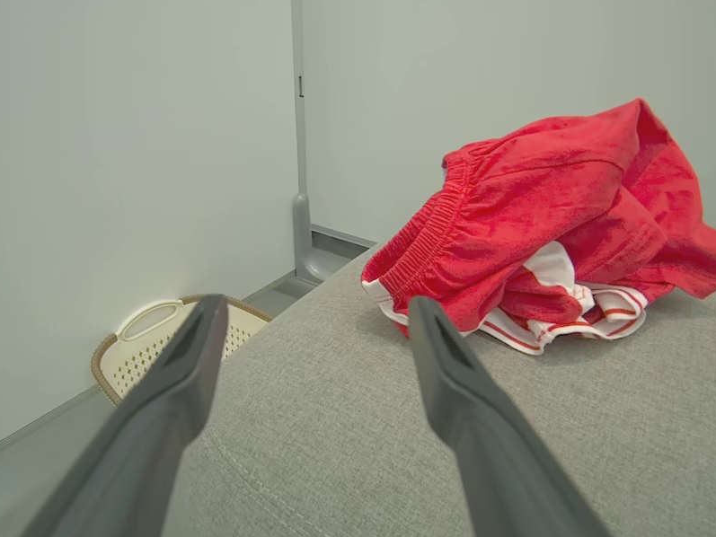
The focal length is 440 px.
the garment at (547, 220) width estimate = 0.14 m
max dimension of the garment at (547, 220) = 0.25 m
